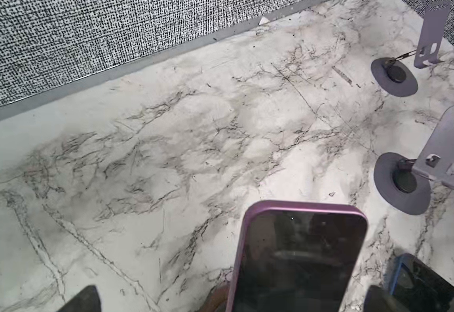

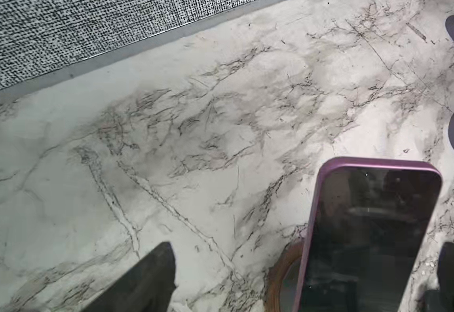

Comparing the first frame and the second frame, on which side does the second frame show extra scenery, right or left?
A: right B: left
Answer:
B
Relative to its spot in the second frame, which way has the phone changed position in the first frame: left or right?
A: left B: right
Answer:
A
